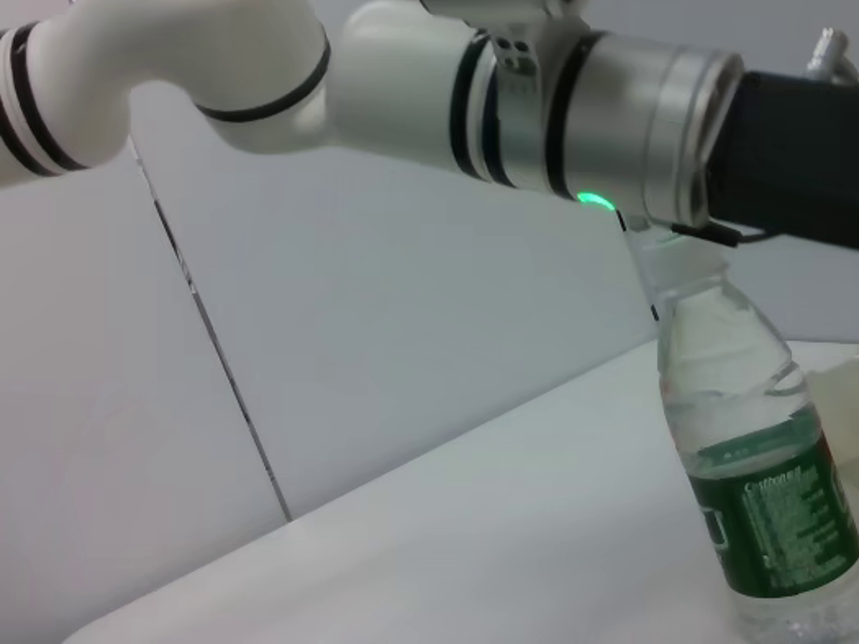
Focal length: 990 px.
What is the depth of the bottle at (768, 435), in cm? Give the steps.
True size ≈ 5.8 cm
Edge pixels: (684, 464), (819, 418)
Size in the image = √((819 - 684)² + (464 - 418)²) = 143 px
Depth = focal length · true size / size in the image = 990 · 5.8 / 143 = 40.2 cm
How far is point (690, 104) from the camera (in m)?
0.322
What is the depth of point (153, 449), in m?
0.828
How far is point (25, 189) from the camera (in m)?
0.798
